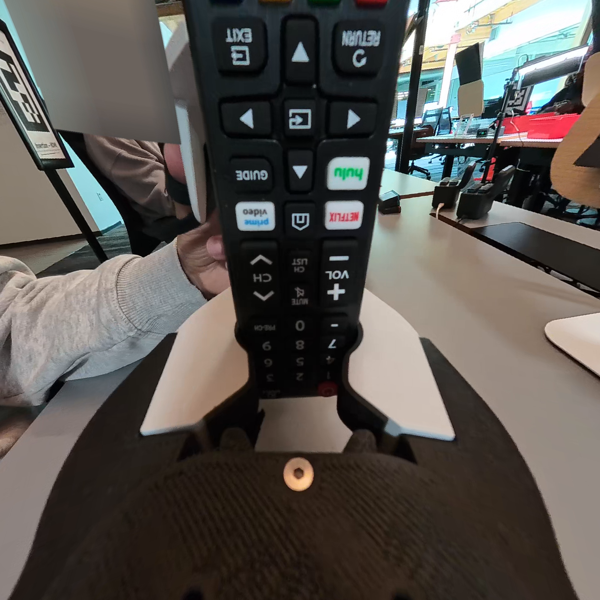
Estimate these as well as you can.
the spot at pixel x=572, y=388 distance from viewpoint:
0.195 m
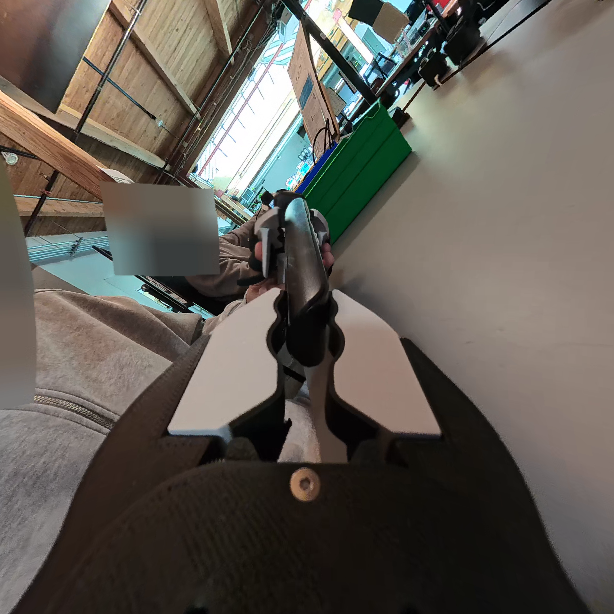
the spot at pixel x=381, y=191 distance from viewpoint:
0.480 m
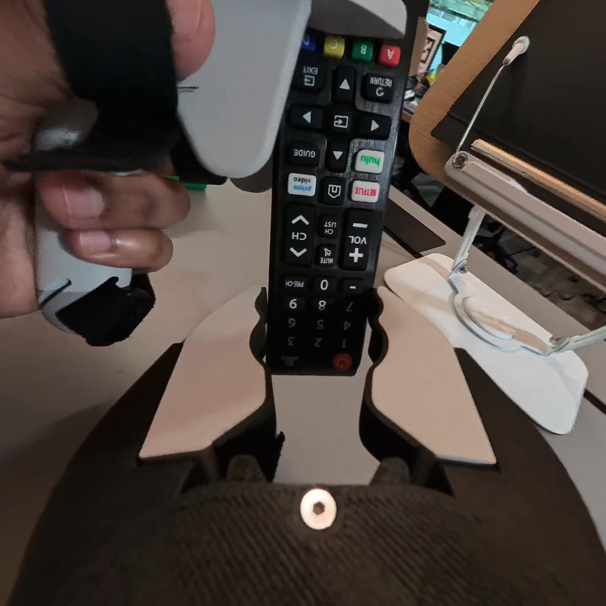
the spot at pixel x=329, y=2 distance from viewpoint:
0.078 m
